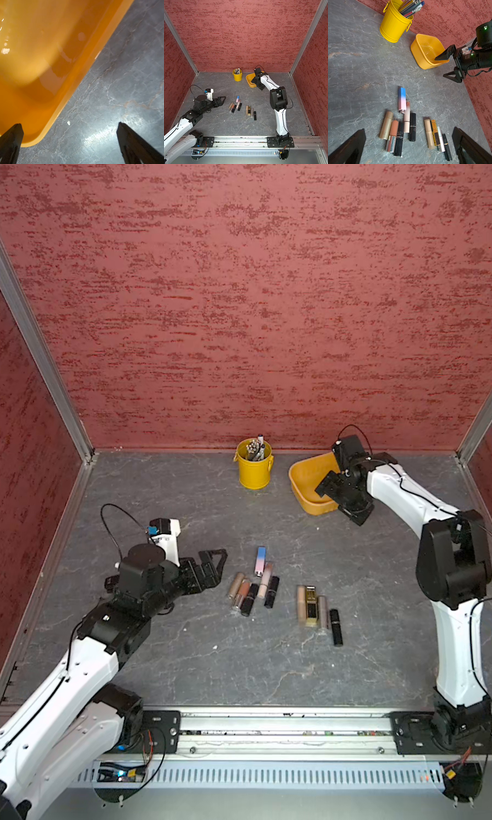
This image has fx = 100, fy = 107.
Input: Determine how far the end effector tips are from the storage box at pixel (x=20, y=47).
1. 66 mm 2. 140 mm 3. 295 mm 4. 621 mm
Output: 2.
